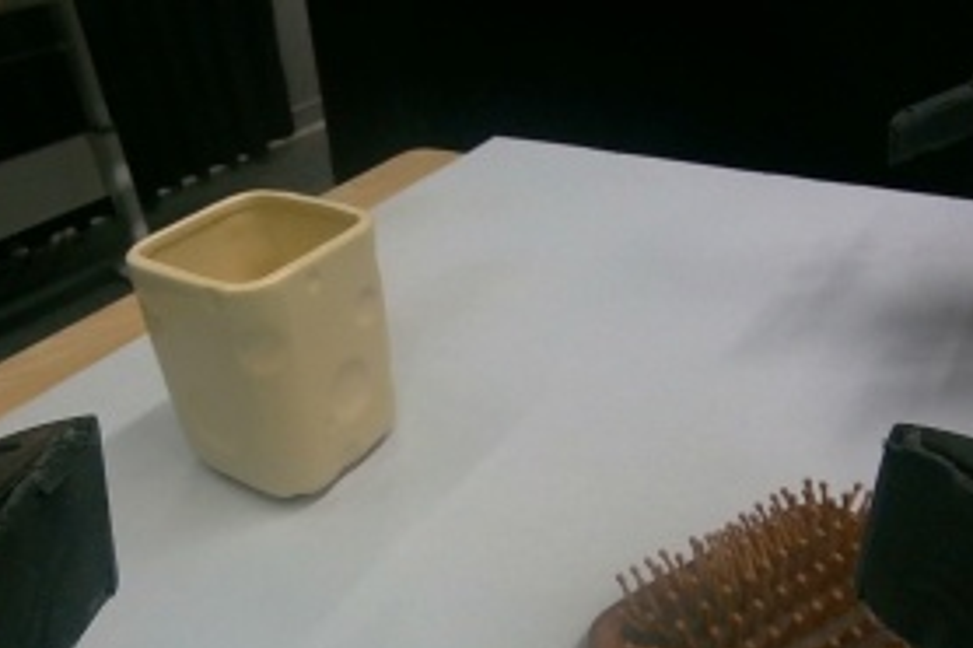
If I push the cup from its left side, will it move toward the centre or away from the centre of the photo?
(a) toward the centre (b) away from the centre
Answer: (a)
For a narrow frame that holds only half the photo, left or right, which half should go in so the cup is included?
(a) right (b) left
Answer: (b)
